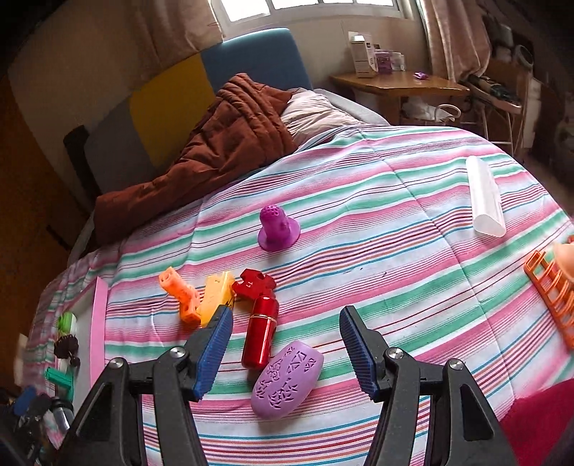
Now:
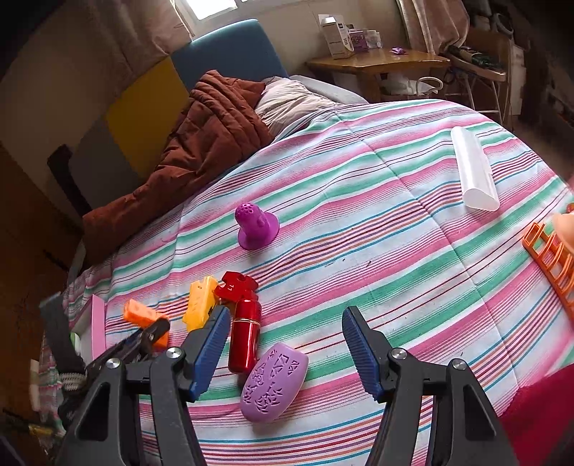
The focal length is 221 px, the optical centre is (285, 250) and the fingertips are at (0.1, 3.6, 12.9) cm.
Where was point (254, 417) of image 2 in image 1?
[266, 412]
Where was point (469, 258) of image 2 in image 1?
[475, 277]
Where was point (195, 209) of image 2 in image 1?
[215, 206]
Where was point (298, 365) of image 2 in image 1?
[314, 363]
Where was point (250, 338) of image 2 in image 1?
[267, 334]
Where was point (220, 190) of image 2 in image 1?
[243, 190]
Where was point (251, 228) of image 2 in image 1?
[273, 230]
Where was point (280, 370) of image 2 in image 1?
[296, 366]
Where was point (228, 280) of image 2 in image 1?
[247, 277]
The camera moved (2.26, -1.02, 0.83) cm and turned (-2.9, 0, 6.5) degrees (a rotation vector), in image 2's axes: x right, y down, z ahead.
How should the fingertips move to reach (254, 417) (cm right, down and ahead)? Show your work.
In image 1: (266, 412)
Lens distortion: too large to triangulate
Depth ~ 13.2 cm
Right of the camera ~ -2.4 cm
Down from the camera ~ 12.7 cm
From the fingertips = (right, down, depth) - fingertips = (-2.4, 12.7, 13.2) - (0.1, 3.6, 12.9) = (-2.5, 9.1, 0.3) cm
Between the fingers? no
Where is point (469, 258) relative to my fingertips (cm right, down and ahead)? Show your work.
In image 1: (475, 277)
Lens distortion: noticeable, but triangulation still works here
With the camera's turn undone = (475, 277) rotated by (2.9, 0, -6.5) degrees = (476, 244)
Shift in y = 244 - 258 = -14 px
Pixels from centre = 244 - 250 = -6 px
Depth = (focal length * move down - pixels from centre * move ahead) / shift = (221 * (-1.02) - (-6) * 0.83) / (-14) = (-225.42 - (-4.98)) / (-14) = -220.44 / (-14) = 15.7 cm
Right of the camera ~ 17.6 cm
Down from the camera ~ 0.8 cm
From the fingertips = (right, down, depth) - fingertips = (17.6, 0.8, 15.7) - (0.1, 3.6, 12.9) = (17.5, -2.8, 2.8) cm
Between the fingers? no
